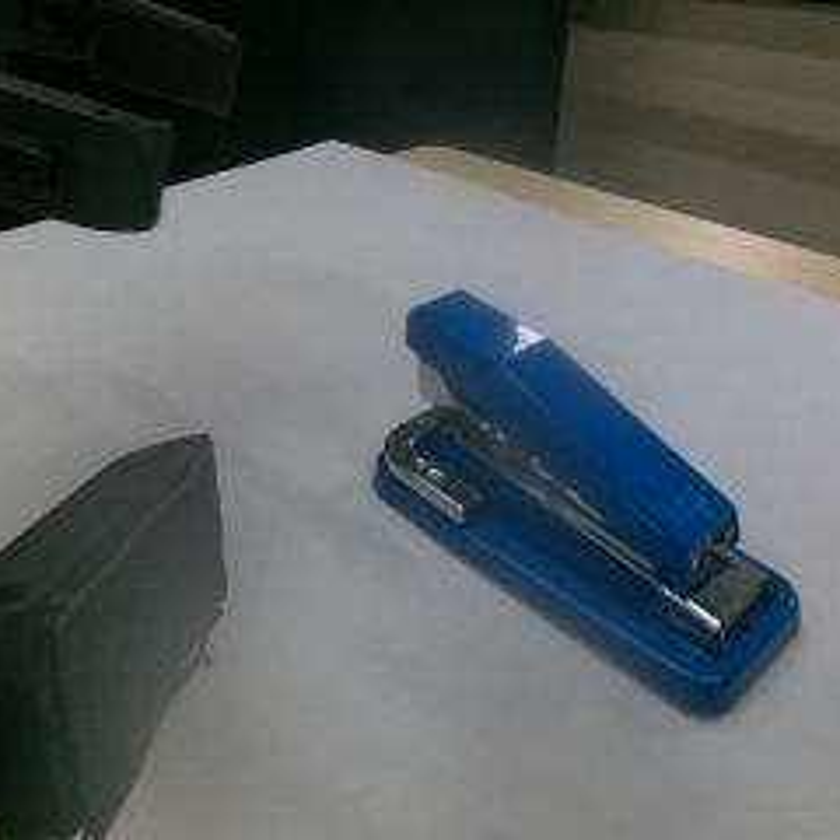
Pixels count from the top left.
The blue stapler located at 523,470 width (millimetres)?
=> 58
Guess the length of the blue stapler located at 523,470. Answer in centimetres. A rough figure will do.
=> 13
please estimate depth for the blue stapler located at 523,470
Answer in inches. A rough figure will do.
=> 9
